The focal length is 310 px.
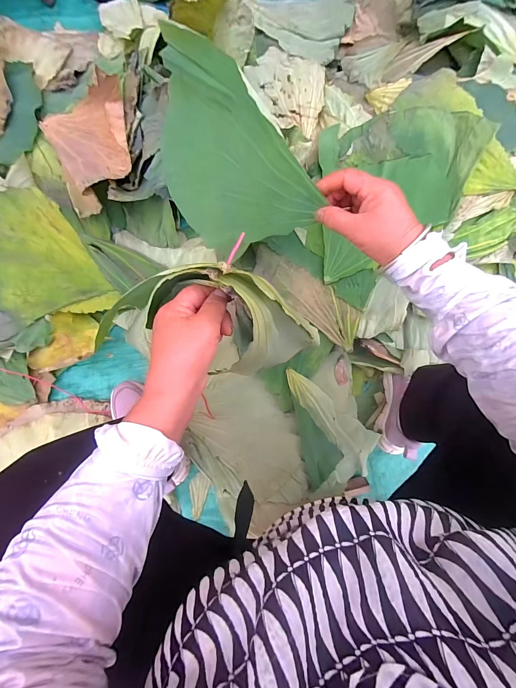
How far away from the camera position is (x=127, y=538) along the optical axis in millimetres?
232

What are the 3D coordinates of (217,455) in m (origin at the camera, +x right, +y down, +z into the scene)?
(-0.084, 0.232, 0.658)

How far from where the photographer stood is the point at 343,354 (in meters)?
0.696

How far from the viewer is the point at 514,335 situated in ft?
0.840

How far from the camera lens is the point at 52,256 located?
2.132 ft

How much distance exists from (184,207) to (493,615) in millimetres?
544

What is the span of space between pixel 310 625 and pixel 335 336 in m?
0.531

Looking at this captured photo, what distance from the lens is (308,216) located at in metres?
0.357

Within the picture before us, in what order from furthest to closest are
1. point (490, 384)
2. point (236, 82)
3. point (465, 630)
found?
1. point (236, 82)
2. point (490, 384)
3. point (465, 630)

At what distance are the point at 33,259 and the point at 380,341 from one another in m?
0.744

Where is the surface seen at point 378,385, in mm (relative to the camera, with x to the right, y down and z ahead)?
(284, 99, 742)

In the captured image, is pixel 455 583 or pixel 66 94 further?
pixel 66 94

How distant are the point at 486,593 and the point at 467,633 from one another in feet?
0.083

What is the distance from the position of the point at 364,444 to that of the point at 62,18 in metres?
1.405

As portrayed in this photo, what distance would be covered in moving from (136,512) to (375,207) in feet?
1.079

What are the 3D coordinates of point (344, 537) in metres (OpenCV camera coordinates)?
(0.055, 0.123, 0.200)

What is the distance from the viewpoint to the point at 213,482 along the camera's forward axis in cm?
65.9

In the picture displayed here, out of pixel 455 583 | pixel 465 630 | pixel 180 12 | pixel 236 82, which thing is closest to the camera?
pixel 465 630

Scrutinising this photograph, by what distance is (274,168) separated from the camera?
353 mm

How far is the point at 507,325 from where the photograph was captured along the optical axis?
0.259m

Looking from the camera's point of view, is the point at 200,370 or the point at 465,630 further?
the point at 200,370

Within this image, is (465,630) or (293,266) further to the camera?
(293,266)

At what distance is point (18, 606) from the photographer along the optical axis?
0.637 ft
